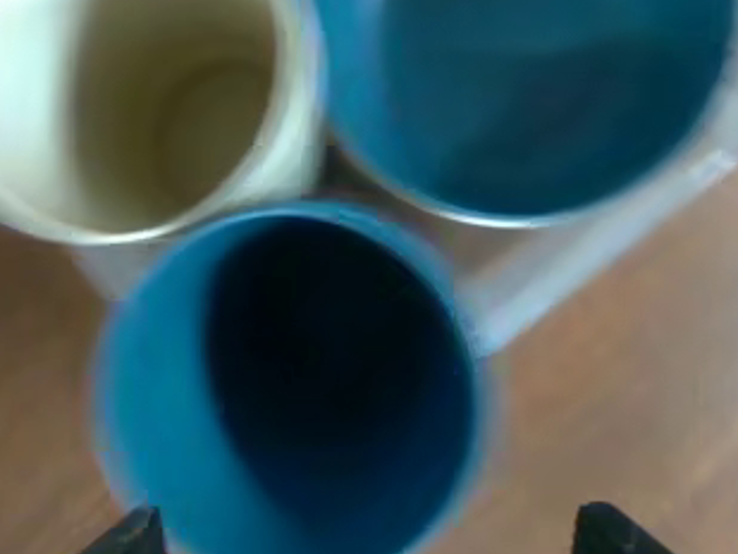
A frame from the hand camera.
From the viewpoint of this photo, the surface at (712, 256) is 37.8 centimeters away.
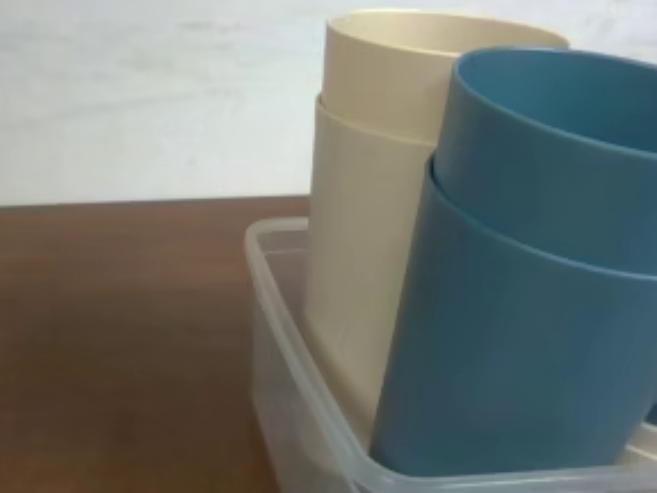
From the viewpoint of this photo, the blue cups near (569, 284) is 19.6 centimeters away.
